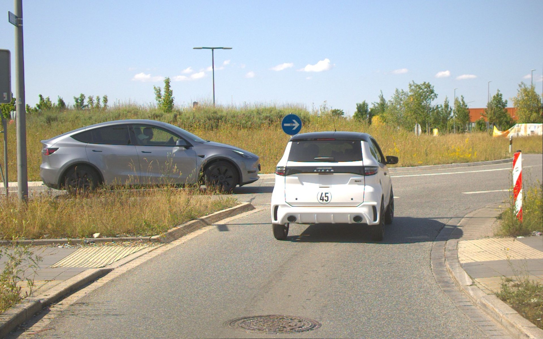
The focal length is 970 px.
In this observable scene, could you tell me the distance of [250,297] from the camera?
9.05 m

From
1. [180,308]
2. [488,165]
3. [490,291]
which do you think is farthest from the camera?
[488,165]

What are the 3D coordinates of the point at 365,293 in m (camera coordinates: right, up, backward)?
(0.92, -1.22, -9.30)

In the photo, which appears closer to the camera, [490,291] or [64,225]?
[490,291]

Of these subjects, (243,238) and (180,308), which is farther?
(243,238)

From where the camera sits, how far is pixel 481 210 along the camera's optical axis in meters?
16.3

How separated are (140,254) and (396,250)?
127 inches

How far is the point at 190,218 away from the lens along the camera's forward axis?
47.5ft

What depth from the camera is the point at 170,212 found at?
1420 cm

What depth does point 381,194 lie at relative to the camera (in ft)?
41.9

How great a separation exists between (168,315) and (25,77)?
23.9ft

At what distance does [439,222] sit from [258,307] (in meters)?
6.83

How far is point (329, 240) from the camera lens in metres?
13.2

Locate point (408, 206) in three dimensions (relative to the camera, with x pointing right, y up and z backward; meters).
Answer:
(2.49, -0.72, -17.35)

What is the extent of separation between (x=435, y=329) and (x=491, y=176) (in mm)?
16816

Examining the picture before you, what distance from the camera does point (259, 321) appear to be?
7.94 metres

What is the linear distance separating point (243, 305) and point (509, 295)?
91.6 inches

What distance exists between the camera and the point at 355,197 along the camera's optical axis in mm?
12730

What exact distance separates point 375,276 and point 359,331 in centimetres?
283

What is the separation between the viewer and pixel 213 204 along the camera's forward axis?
1645 cm

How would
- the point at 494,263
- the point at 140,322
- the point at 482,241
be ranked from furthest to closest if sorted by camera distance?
the point at 482,241
the point at 494,263
the point at 140,322

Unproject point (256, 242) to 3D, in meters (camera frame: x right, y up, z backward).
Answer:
(-0.18, -1.03, -13.11)

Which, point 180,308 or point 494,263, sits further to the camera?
point 494,263
